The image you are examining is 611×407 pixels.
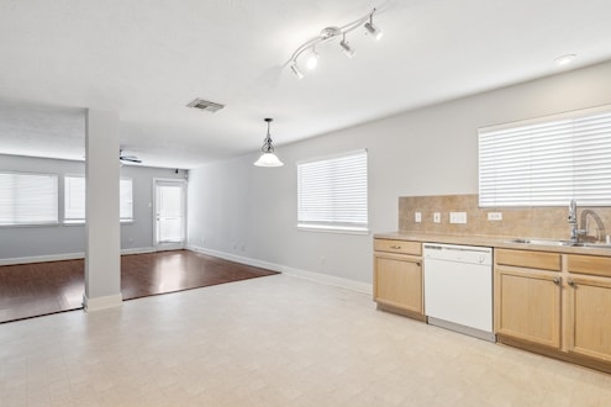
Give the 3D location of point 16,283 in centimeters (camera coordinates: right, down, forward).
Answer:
(-486, 134, 508)

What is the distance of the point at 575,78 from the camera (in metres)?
3.09

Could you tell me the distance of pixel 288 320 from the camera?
3532mm

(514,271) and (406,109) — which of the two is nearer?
(514,271)

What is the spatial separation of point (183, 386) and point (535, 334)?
2.82 m

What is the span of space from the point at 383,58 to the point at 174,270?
18.0 feet

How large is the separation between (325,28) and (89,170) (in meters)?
3.23

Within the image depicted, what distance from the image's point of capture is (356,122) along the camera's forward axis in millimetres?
4769

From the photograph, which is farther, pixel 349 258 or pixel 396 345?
pixel 349 258

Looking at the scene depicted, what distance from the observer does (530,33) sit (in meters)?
2.47

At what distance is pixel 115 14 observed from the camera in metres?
2.05

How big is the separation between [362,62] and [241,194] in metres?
4.94

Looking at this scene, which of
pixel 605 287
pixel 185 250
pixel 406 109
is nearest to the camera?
pixel 605 287

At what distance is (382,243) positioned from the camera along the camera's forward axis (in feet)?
12.6

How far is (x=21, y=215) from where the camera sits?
22.6 feet

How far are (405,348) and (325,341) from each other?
71cm

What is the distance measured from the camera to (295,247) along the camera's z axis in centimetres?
587

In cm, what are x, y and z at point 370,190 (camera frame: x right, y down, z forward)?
(92, -18, 467)

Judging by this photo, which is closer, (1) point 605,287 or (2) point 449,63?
(1) point 605,287

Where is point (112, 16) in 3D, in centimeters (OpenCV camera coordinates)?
(-127, -122, 208)

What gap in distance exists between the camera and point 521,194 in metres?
3.37

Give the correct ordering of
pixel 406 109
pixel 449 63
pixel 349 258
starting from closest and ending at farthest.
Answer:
pixel 449 63 → pixel 406 109 → pixel 349 258

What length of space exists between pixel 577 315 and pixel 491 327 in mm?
636
